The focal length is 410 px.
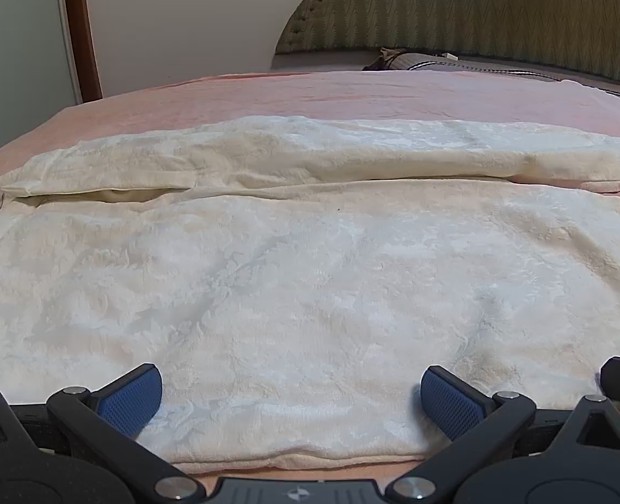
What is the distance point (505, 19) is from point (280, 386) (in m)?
1.678

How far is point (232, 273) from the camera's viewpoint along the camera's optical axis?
8.18 inches

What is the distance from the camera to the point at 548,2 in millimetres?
1211

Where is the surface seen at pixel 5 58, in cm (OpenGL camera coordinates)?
(-89.3, 59.5, -85.1)

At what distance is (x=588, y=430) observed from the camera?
0.248 ft

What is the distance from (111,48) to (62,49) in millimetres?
203

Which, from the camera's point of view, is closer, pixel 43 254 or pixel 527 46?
pixel 43 254

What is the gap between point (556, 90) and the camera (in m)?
0.662

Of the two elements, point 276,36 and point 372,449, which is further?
point 276,36

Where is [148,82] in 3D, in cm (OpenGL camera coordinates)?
(-62.4, 67.3, -140.5)

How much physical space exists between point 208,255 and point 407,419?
141 millimetres

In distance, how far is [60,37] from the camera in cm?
113.7

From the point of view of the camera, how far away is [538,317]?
172 mm

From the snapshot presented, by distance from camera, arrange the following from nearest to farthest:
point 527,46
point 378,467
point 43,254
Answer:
point 378,467, point 43,254, point 527,46

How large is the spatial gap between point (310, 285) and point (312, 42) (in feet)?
4.494

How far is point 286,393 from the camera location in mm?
147

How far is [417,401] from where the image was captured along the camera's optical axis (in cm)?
14.2

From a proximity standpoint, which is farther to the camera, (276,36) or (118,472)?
(276,36)

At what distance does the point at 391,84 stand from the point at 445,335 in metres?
0.550

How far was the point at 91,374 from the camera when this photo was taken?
5.98 inches

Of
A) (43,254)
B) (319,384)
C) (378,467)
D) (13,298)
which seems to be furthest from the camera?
(43,254)

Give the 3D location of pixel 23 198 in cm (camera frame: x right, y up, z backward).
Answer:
(-24.7, 5.1, -28.6)

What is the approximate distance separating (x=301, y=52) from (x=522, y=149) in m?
1.280
